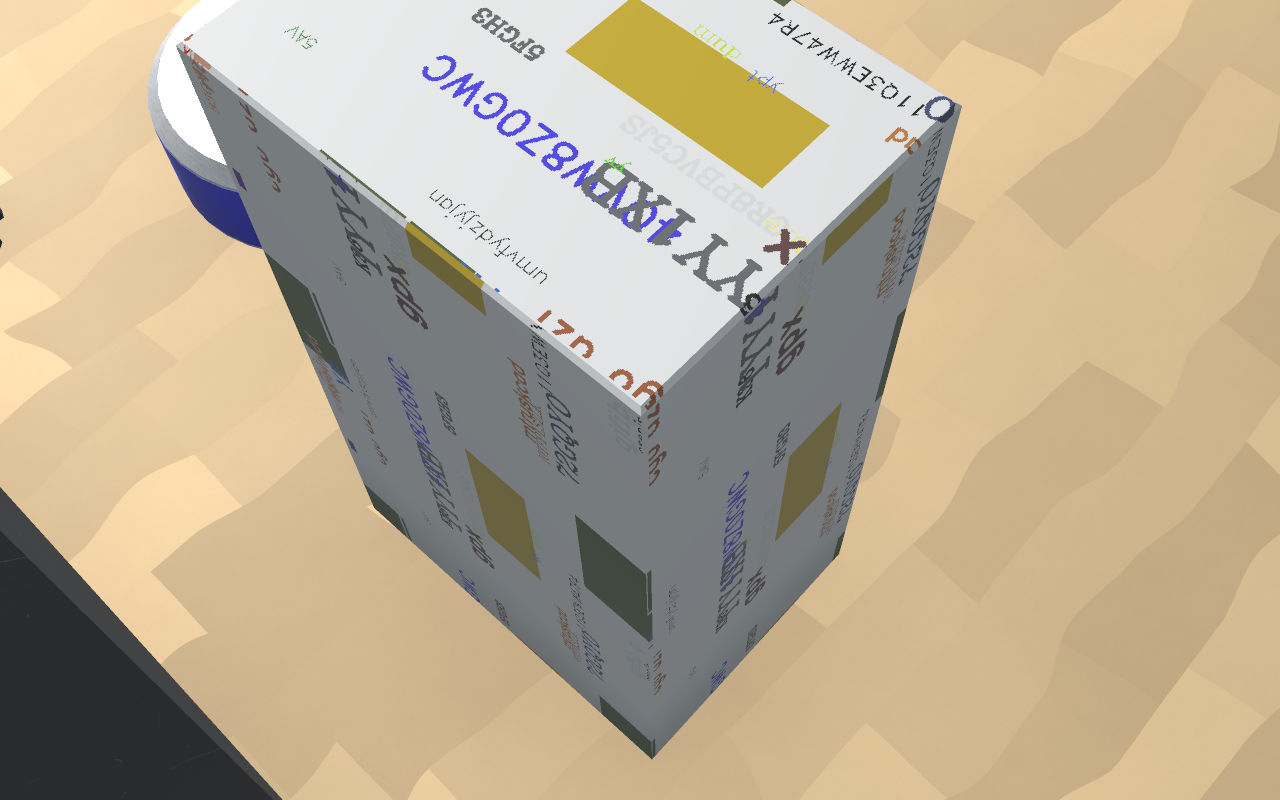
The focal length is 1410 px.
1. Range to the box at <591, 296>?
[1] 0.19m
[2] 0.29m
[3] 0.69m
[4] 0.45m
[1]
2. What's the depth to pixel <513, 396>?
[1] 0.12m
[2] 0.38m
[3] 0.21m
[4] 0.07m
[3]
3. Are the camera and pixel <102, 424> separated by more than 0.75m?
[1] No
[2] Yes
[1]
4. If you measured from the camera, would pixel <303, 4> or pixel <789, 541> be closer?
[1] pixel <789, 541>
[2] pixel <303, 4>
[2]
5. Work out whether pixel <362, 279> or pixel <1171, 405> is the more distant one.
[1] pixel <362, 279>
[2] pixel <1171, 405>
[2]
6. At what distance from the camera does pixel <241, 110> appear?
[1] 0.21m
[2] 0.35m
[1]
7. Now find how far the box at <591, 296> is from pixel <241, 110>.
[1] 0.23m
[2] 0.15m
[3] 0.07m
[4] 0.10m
[3]
